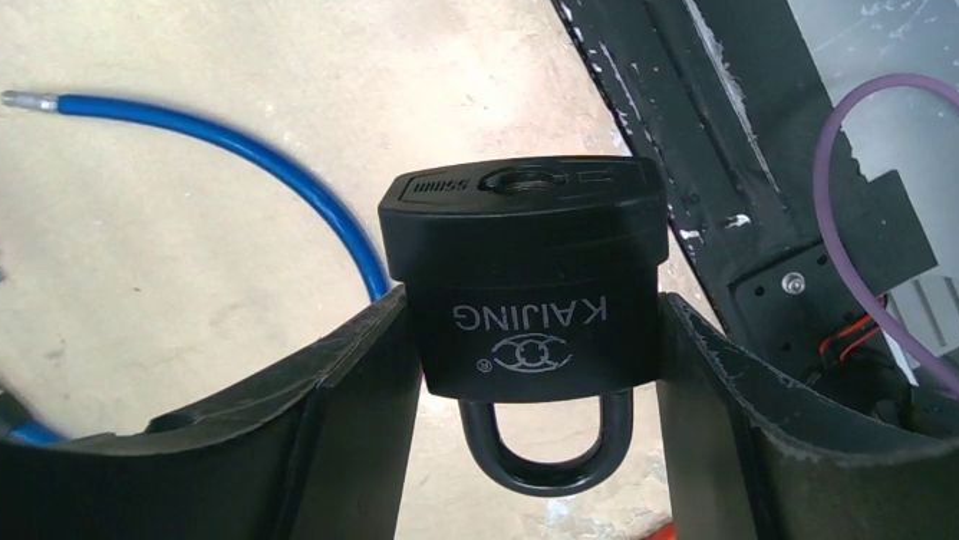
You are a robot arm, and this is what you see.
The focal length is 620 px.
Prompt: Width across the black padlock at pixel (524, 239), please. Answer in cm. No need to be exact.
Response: Looks like 5 centimetres.

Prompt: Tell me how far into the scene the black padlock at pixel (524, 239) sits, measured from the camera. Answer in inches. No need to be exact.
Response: Roughly 5 inches.

